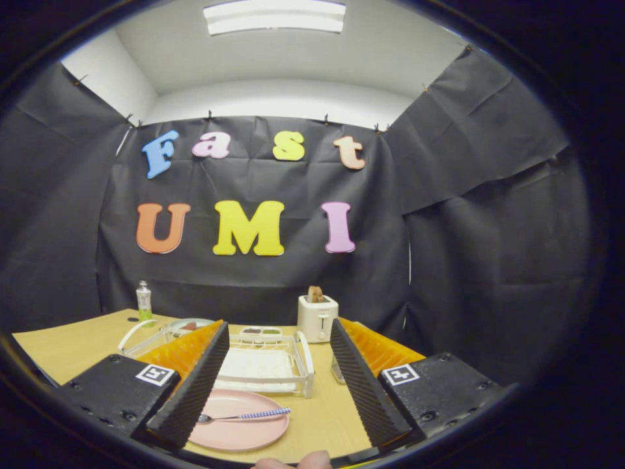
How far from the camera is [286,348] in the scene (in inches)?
21.72

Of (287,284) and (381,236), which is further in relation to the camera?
(381,236)

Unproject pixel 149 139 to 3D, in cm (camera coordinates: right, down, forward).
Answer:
(-101.2, -73.4, 89.9)

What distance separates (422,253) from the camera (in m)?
1.018

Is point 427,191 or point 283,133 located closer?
point 427,191

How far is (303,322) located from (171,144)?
1300mm

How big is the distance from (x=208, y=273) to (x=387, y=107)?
2.001 meters

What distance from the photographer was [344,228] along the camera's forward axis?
3.588 feet

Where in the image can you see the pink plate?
[241, 430]

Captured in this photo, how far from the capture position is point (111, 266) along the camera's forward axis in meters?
0.724

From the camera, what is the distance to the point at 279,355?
19.48 inches

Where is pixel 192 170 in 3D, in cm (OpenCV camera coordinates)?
(-63.9, -41.2, 95.6)

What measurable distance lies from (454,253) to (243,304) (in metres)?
1.028

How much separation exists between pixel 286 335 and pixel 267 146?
1.102m

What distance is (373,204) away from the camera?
46.11 inches

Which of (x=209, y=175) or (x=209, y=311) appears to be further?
(x=209, y=175)

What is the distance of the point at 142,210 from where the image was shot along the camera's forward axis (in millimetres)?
843

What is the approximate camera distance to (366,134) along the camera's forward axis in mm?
1263
